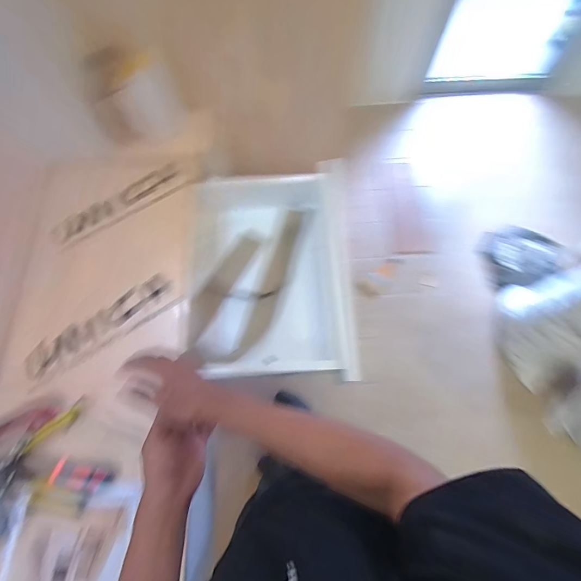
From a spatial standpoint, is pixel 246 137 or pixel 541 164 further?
pixel 541 164

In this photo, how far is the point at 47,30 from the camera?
69.0cm

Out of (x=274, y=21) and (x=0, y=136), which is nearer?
(x=0, y=136)

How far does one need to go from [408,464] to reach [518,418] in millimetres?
1369

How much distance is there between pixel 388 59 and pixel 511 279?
132.9cm

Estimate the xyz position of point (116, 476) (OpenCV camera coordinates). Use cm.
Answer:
(-30.8, 32.8, 56.2)

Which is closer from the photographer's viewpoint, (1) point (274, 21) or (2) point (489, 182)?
(1) point (274, 21)

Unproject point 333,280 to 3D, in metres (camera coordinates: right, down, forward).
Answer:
(0.103, -0.023, 0.755)

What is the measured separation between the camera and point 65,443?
1.888ft

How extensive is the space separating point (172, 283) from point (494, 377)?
1431mm

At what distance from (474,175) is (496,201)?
0.246 metres

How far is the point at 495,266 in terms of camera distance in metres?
1.521

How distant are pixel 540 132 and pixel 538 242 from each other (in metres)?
0.854

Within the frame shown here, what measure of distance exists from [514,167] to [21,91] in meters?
2.497

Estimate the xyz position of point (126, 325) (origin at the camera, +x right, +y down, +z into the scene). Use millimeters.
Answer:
(-345, 73, 668)

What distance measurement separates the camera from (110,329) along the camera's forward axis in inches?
26.08

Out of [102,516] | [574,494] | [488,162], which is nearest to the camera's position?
[102,516]

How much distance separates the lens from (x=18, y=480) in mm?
548

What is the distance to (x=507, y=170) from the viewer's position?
2.102m

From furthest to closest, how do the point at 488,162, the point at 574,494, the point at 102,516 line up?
the point at 488,162 > the point at 574,494 > the point at 102,516

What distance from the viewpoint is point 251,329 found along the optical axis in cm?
82.9

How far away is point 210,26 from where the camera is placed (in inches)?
28.28

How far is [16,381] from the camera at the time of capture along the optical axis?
24.45 inches
